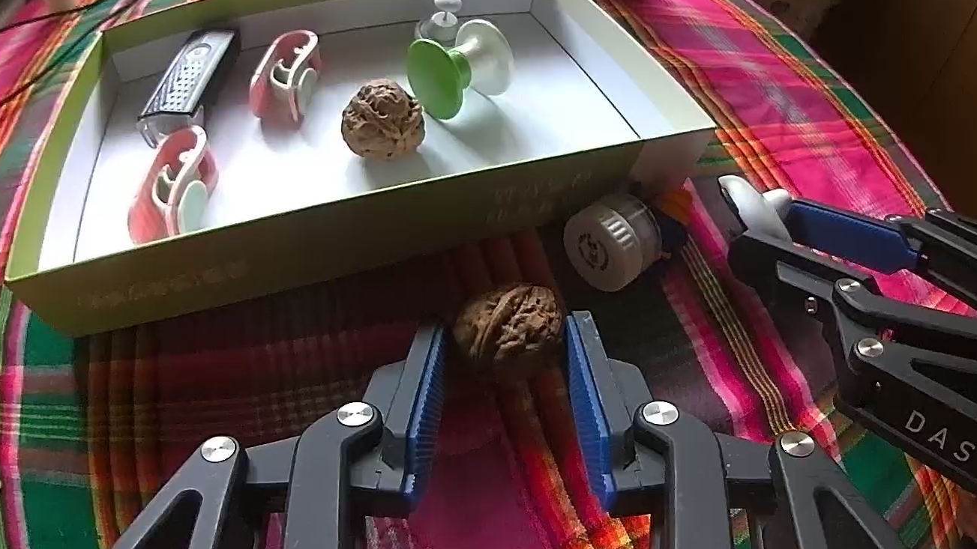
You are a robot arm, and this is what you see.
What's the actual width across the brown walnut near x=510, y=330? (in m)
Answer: 0.029 metres
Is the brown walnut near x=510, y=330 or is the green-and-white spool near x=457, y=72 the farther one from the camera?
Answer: My answer is the green-and-white spool.
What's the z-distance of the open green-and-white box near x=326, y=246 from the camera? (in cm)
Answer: Depth: 11.7 centimetres.
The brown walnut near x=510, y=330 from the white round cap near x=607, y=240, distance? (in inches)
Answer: Roughly 1.5 inches in a straight line.
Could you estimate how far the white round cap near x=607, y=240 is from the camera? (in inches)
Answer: Its depth is about 5.1 inches.
